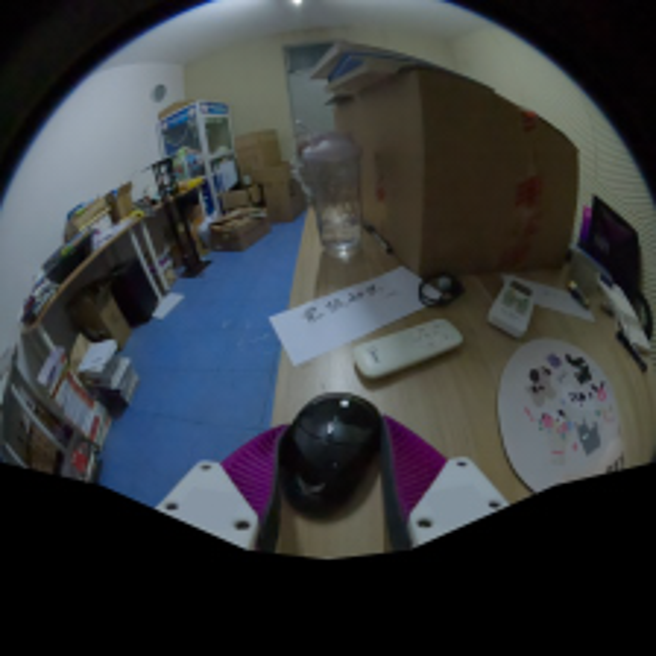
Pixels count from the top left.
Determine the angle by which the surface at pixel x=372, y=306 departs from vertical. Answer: 89 degrees
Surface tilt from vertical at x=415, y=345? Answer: 89 degrees
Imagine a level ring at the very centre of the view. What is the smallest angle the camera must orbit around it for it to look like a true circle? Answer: 48 degrees
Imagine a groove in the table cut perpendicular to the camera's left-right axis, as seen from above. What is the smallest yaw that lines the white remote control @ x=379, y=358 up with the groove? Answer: 78 degrees
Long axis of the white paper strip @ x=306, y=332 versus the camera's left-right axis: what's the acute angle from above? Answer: 27 degrees
